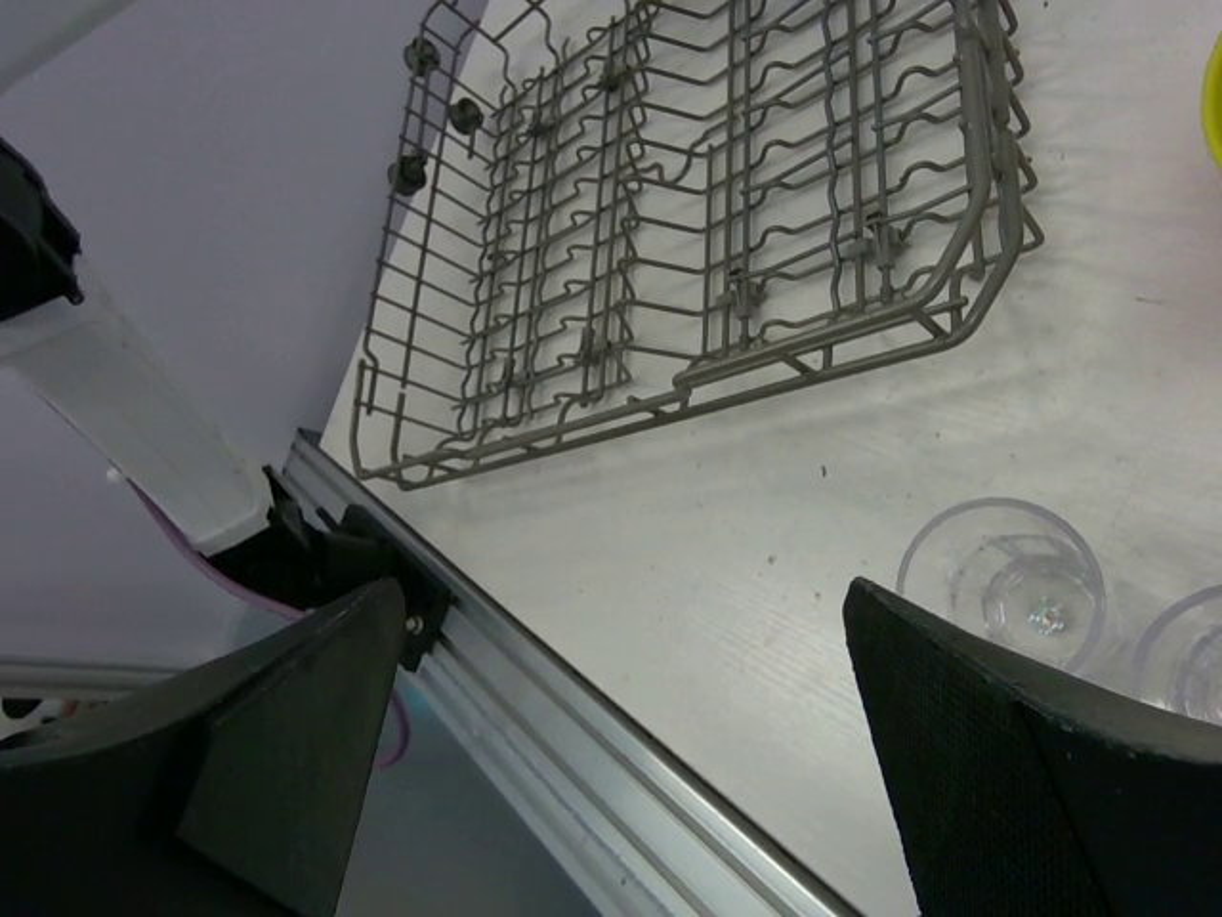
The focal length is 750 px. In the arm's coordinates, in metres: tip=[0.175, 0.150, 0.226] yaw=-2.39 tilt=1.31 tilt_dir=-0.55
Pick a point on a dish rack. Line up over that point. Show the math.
Dish rack: pixel (663, 214)
Going straight down, the gripper lands at: (1002, 641)
Error right in the image ≈ -0.170 m
Error up in the image ≈ 0.286 m
Image right, in the arm's axes = (cos(yaw), sin(yaw)) = (cos(-2.39), sin(-2.39)) = (-0.731, -0.683)
Image up, in the arm's axes = (-sin(yaw), cos(yaw)) = (0.683, -0.731)
Move = error right × image right + error up × image up = -0.170 × (-0.731, -0.683) + 0.286 × (0.683, -0.731) = (0.320, -0.093) m
Goal = tip + move = (0.175, 0.150) + (0.320, -0.093) = (0.495, 0.057) m
Length of the move = √(0.320² + (-0.093)²) = 0.333 m
Lined up before moving (within 0.02 m)? 0.333 ≥ 0.02, so no
